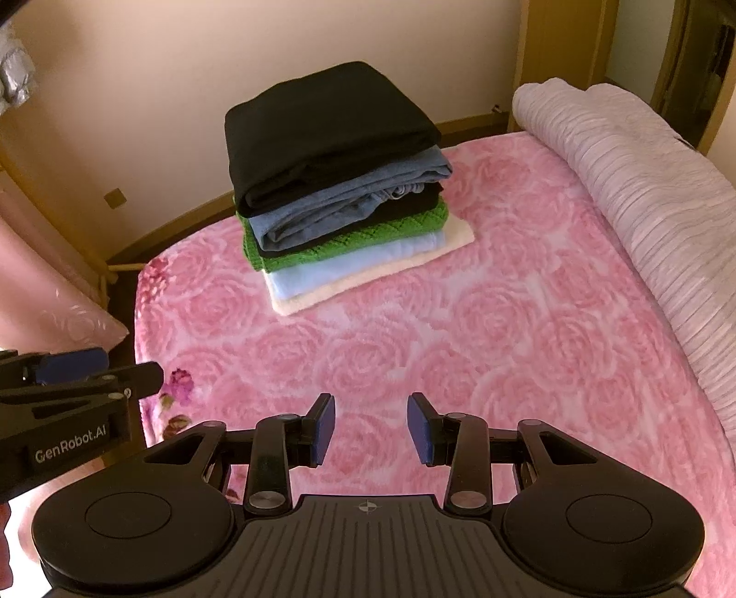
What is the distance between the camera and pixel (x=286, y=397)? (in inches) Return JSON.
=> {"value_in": 17.8}
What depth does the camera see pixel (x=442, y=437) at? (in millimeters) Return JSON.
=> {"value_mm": 95}
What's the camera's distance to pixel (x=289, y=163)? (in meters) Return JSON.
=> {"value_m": 0.306}
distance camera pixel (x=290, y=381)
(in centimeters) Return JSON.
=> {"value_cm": 46.3}
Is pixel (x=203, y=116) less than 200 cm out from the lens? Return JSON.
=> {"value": true}
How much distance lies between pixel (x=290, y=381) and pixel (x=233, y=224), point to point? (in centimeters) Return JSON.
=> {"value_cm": 33.5}
